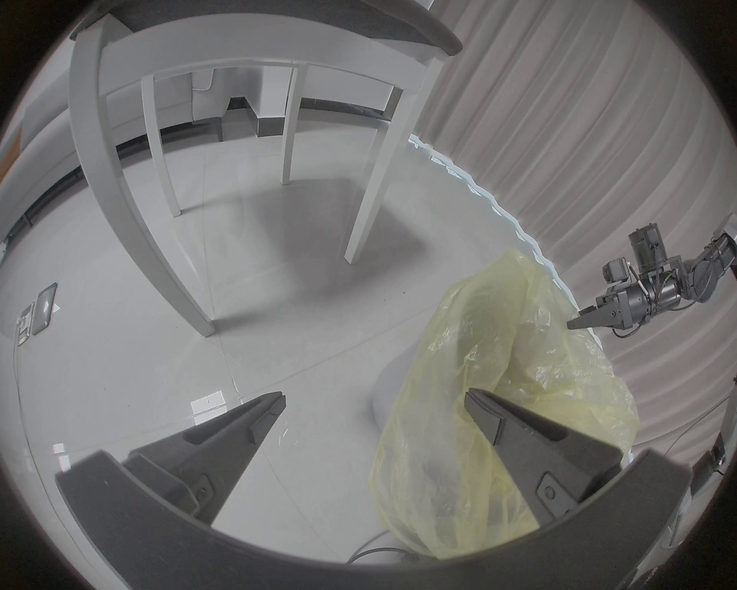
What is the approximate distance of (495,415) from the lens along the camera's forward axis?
0.206 ft

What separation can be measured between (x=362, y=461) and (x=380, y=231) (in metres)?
0.545

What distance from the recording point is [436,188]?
0.904m

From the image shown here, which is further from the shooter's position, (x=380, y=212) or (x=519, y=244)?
(x=519, y=244)

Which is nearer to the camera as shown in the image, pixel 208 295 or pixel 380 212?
pixel 208 295

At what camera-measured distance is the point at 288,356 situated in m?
0.315

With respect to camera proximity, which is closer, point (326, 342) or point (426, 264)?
point (326, 342)

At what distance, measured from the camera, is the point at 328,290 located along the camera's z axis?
40.6 centimetres

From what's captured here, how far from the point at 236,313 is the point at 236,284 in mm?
63

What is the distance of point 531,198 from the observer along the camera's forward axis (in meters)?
0.935

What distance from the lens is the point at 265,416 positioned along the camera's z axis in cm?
7.4

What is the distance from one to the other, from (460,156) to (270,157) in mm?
1249

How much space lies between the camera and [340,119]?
3.875ft

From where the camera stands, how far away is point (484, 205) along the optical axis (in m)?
1.065

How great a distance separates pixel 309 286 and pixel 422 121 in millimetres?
1738

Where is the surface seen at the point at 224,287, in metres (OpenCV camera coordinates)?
(-0.282, -0.018, 0.334)

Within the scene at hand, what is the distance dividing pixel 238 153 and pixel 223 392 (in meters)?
0.829

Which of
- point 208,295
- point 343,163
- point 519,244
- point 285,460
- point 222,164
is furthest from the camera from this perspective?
point 519,244

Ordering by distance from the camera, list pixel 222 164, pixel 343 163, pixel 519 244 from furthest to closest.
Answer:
1. pixel 519 244
2. pixel 343 163
3. pixel 222 164

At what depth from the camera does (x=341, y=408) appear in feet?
0.982

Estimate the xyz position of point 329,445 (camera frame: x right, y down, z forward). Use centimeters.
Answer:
(-6.2, 23.3, 26.3)

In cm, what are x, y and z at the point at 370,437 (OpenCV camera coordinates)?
(0.3, 23.4, 28.8)

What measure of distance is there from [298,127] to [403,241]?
0.976 meters
